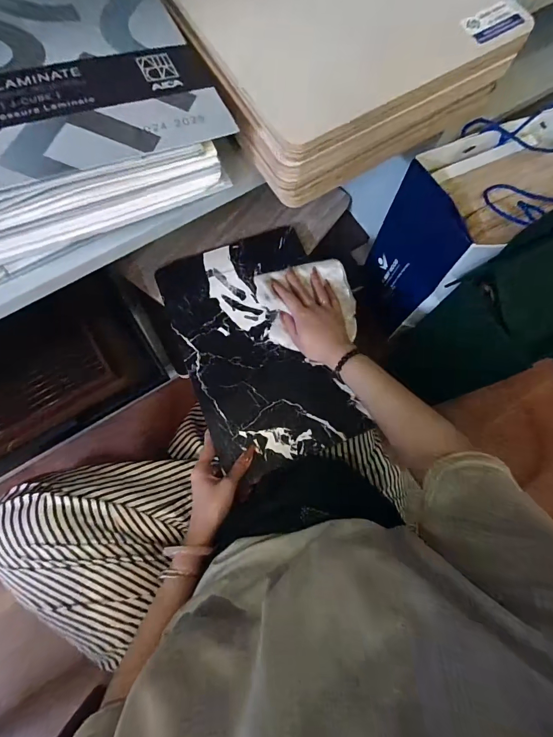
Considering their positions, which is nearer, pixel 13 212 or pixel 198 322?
pixel 13 212

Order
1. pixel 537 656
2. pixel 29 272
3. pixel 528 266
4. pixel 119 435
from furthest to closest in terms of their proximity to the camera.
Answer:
pixel 119 435
pixel 528 266
pixel 29 272
pixel 537 656

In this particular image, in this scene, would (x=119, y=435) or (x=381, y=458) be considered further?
(x=119, y=435)

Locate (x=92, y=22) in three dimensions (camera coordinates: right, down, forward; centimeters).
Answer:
(-14.6, -27.4, 29.4)

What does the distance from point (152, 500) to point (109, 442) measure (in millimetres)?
220

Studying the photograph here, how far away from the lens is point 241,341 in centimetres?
57.0

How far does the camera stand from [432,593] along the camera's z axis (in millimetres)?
215

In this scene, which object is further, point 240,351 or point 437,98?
point 240,351

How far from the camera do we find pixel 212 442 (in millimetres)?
521

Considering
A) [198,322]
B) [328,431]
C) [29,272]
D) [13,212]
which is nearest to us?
[13,212]

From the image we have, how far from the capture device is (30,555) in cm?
43.2

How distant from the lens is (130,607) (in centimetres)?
44.5

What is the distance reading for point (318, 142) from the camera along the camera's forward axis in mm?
290

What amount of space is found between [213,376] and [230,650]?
0.351 m

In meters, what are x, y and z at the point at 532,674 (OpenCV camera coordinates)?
(0.106, 0.127, 0.153)

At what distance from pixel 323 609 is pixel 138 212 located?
0.329m

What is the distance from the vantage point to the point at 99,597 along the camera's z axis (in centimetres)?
43.8

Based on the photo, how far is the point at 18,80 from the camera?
0.865 ft

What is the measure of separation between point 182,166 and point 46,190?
9.6 cm

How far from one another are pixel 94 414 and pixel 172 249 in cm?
30.7

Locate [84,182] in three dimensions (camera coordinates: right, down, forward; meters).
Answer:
(-0.133, -0.129, 0.257)

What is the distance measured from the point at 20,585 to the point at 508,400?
806 millimetres

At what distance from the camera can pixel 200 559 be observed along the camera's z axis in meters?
0.419
